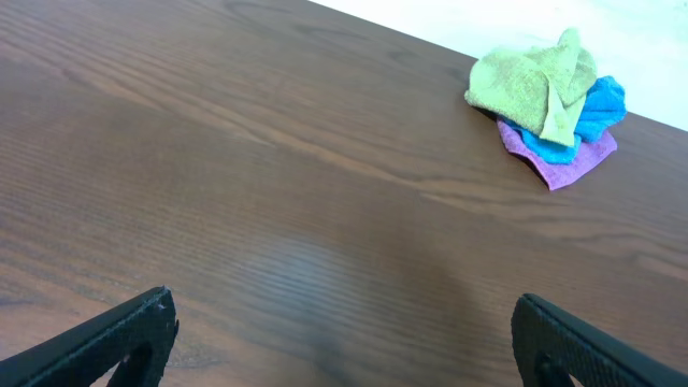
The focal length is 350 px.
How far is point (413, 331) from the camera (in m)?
0.236
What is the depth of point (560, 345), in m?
0.076
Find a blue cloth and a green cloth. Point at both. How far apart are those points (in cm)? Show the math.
Blue cloth: at (603, 113), depth ≈ 43.0 cm
Green cloth: at (531, 84), depth ≈ 39.4 cm
Difference in the image plane ≈ 11.3 cm
Depth difference = 43.0 - 39.4 = 3.6 cm
Straight-line distance = sqrt(difference in the image plane^2 + depth difference^2) = sqrt(11.3^2 + 3.6^2) = 11.9 cm
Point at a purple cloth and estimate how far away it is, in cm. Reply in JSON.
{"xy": [560, 175], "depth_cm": 38.6}
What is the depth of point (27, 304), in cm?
19.2
